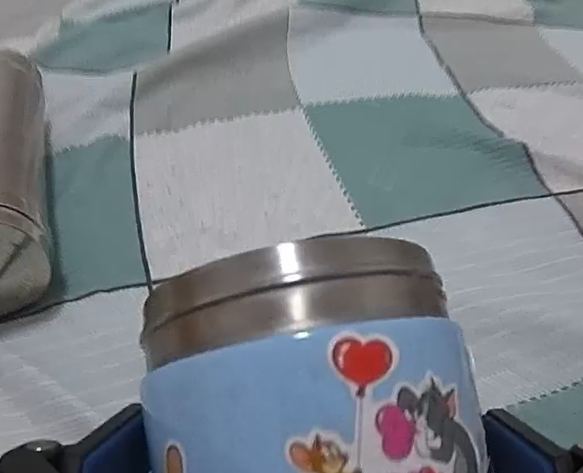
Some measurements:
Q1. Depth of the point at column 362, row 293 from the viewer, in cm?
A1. Its depth is about 11.4 centimeters.

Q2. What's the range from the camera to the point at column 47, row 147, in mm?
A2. Approximately 310 millimeters.

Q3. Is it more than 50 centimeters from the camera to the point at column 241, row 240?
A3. nope

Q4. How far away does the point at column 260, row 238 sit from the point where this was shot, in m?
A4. Close to 0.263 meters.

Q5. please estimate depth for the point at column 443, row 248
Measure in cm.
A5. Maybe 25.4 centimeters.

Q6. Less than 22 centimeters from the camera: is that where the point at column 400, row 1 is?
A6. nope

